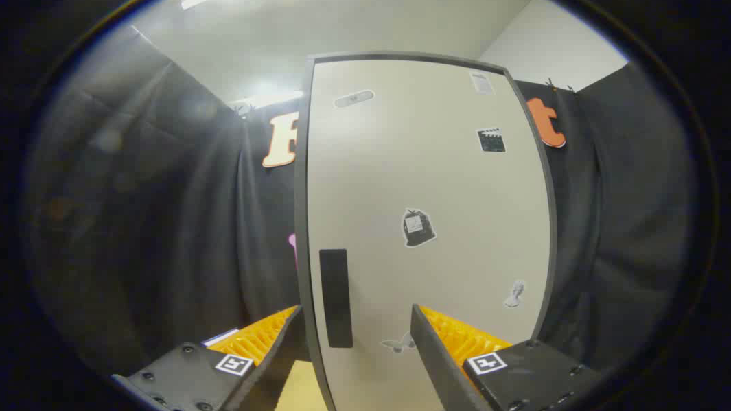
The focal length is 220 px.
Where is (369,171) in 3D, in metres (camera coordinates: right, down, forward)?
(0.005, -0.044, 0.246)

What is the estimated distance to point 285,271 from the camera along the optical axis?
0.771 metres

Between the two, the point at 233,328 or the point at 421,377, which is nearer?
the point at 421,377

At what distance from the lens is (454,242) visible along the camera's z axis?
0.761 ft

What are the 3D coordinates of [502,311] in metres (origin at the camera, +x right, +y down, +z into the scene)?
(0.174, 0.150, 0.215)

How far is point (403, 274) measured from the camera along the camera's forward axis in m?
0.228

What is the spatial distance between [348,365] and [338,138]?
0.319 metres

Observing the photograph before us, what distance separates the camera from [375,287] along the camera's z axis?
227mm

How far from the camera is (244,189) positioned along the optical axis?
2.852 feet

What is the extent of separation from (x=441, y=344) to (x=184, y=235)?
0.809 m

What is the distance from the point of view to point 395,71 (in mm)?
267

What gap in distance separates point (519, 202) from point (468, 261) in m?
0.112

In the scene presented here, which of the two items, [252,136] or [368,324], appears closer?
[368,324]

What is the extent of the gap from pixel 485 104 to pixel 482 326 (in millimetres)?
342

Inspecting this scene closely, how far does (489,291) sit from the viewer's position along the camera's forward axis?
0.221m

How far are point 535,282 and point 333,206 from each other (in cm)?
28.6

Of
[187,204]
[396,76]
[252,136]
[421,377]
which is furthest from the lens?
[252,136]

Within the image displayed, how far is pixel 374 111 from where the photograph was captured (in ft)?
0.844

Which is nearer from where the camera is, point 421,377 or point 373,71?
point 421,377

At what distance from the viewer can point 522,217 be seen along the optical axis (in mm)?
233

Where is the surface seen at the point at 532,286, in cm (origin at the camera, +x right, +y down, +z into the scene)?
(22.3, 11.8, 21.8)

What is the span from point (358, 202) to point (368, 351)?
204 mm

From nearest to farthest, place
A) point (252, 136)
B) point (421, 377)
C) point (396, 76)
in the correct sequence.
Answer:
point (421, 377) → point (396, 76) → point (252, 136)
